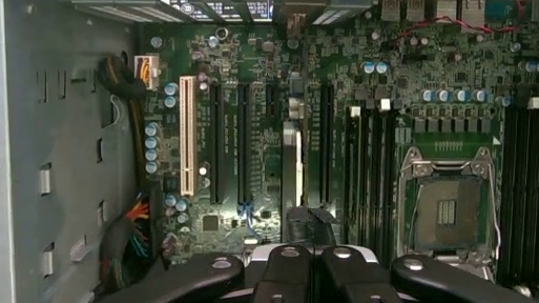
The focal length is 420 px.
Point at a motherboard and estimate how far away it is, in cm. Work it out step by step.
Position in the image: (368, 118)
Opposite edges: (145, 126), (505, 130)
Size in pixels = √((505 − 145)² + (130 − 126)²) = 360 px
Real size ≈ 27.3 cm
Depth = focal length × real size ÷ size in pixels = 420 × 27.3 ÷ 360 = 31.9 cm
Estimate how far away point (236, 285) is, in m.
0.095
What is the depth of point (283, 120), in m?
0.311
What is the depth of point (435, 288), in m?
0.092
